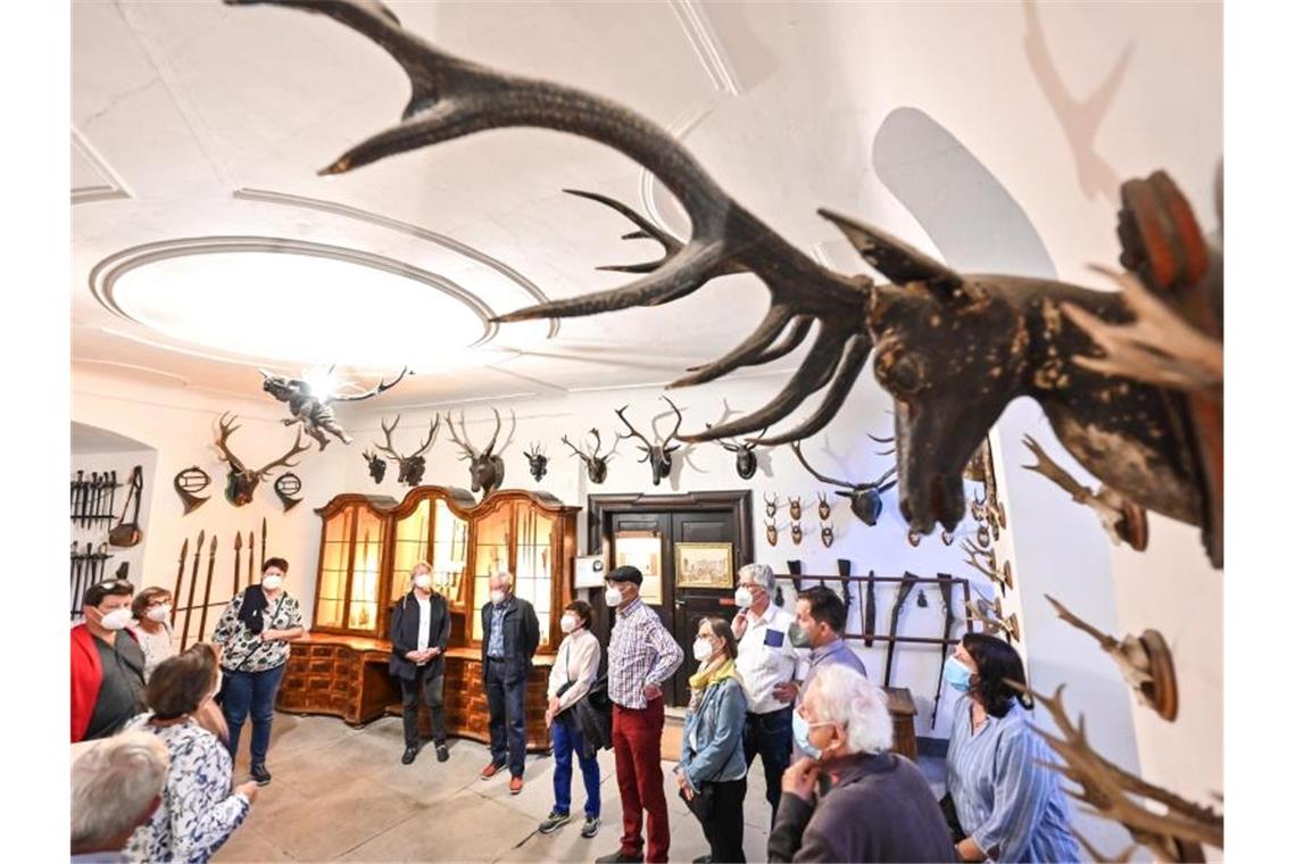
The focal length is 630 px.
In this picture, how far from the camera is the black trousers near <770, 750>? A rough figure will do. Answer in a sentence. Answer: I'd say 3.7 m.
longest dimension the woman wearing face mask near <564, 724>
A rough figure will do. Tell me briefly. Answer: Around 1.5 m long.
